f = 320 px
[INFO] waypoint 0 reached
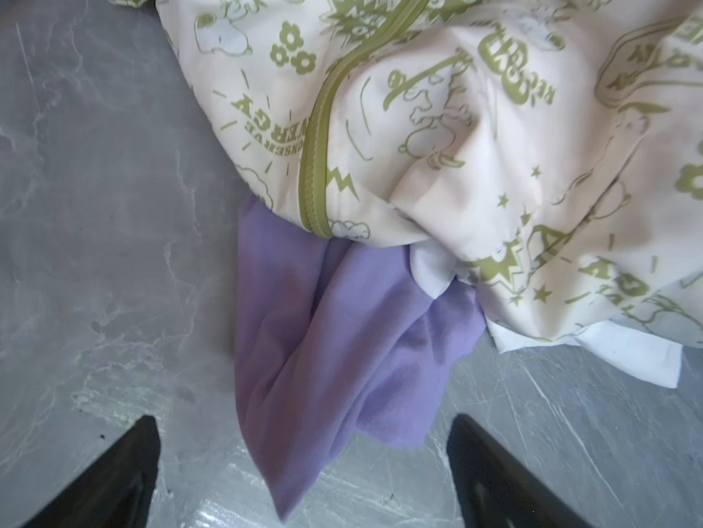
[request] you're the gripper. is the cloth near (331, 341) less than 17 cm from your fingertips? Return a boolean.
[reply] true
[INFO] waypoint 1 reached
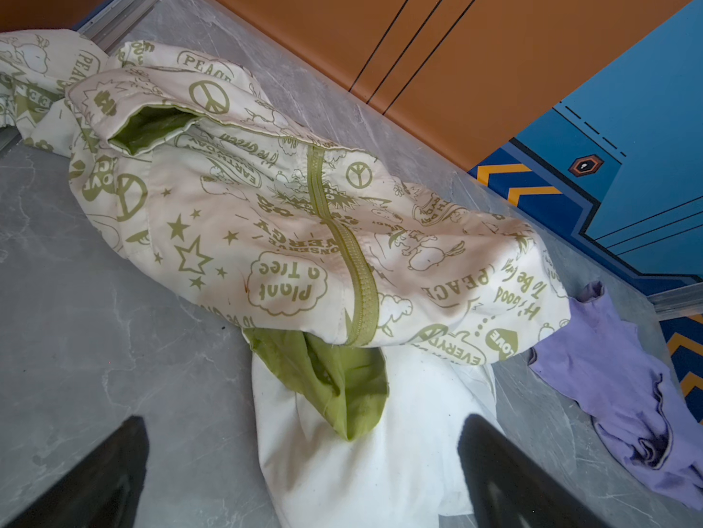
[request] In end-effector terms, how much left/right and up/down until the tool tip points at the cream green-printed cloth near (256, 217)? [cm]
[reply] 3.3 left; 1.0 up
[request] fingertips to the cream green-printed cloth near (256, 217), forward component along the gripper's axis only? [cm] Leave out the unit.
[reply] 14.0
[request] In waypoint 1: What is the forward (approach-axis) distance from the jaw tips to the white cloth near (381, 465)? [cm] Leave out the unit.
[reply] 8.2
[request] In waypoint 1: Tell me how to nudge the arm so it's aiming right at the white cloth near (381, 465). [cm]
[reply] 5.5 right; 14.8 down
